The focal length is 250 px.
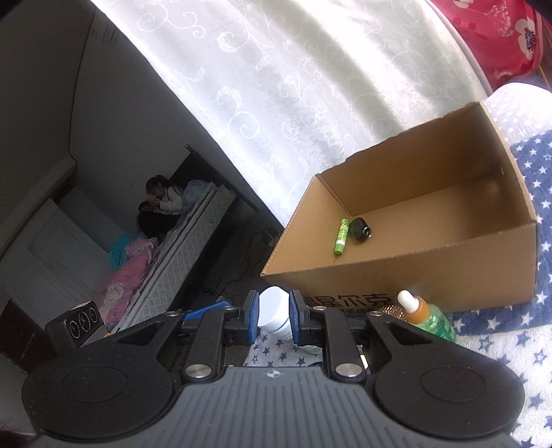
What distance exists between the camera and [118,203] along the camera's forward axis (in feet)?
10.754

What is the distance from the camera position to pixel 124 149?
2.518 m

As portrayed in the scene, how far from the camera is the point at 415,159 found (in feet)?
1.021

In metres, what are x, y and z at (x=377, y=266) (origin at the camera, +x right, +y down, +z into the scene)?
(0.087, 0.027, 0.205)

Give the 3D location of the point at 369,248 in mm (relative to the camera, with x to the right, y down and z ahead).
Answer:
(144, 21, 372)

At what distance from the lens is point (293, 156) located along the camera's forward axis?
65.3 centimetres

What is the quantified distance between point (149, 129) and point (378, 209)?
2.538 m

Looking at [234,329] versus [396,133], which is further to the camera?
[396,133]

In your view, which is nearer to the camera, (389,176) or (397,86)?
(389,176)

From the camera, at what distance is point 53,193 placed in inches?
117.79

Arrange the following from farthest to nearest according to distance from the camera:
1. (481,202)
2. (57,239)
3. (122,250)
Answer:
(57,239)
(122,250)
(481,202)

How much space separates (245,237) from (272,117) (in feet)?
5.396

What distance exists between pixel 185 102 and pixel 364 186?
0.363 metres

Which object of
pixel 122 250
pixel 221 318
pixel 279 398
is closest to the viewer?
pixel 279 398

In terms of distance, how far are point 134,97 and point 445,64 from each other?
2.528 meters

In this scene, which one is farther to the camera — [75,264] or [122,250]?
[75,264]

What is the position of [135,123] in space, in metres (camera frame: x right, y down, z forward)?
(-1.446, -1.164, 2.227)

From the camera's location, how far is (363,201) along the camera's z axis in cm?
42.1

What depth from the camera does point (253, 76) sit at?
0.562 meters

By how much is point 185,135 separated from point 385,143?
2250 millimetres

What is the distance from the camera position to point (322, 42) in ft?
2.333

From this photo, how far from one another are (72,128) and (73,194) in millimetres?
1257

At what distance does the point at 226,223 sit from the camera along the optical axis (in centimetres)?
239.4
